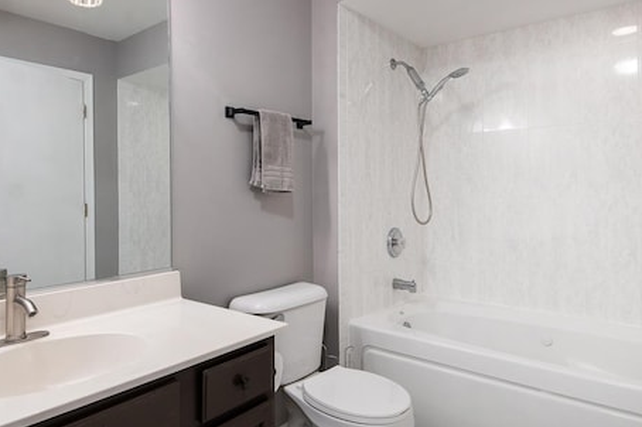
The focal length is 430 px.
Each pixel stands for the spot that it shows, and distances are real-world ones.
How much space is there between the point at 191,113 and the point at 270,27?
0.69 m

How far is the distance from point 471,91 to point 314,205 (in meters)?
1.30

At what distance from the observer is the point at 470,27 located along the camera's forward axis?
2589 mm

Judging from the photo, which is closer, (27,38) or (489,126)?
(27,38)

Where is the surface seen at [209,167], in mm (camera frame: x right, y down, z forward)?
(-480, -201, 1846)

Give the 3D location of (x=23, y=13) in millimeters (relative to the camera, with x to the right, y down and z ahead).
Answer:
(-924, -622, 1275)

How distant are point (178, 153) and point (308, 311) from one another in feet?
3.15

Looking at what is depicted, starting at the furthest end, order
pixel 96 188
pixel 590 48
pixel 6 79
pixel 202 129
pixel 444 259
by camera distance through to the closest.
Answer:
pixel 444 259, pixel 590 48, pixel 202 129, pixel 96 188, pixel 6 79

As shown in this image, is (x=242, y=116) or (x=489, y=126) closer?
(x=242, y=116)

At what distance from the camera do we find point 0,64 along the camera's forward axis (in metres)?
1.24

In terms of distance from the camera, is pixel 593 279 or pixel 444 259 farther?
pixel 444 259

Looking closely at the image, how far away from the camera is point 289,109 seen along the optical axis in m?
2.24

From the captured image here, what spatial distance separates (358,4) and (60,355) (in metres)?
2.08

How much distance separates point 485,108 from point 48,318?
8.36 feet

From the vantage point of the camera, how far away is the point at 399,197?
2776 mm

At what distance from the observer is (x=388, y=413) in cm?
165

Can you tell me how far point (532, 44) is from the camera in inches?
101

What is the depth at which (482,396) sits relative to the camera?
1.97 meters

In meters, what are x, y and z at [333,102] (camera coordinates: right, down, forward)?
(0.06, -0.60, 2.32)

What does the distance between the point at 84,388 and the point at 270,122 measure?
1.38 m

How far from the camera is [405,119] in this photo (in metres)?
2.82

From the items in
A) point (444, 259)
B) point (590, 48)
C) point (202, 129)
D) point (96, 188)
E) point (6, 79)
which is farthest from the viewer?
point (444, 259)

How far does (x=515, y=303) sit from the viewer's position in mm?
2706
